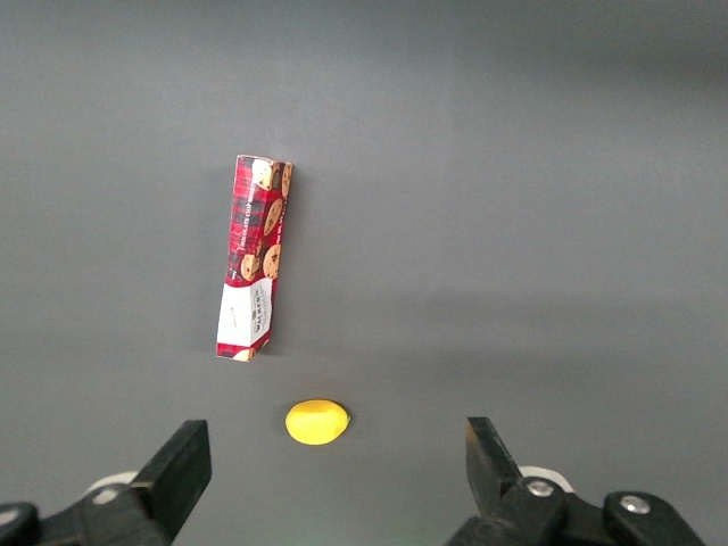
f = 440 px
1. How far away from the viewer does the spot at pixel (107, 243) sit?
55.2 cm
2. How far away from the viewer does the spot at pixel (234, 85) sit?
51.7 cm
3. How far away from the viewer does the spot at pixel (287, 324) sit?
58.2 cm
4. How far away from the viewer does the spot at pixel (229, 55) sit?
50.9 cm
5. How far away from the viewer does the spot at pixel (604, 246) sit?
56.7 cm
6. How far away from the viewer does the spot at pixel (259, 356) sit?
58.8 cm
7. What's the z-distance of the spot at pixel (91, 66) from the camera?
50.9 cm
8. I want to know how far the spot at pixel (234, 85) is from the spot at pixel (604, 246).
50.0 cm
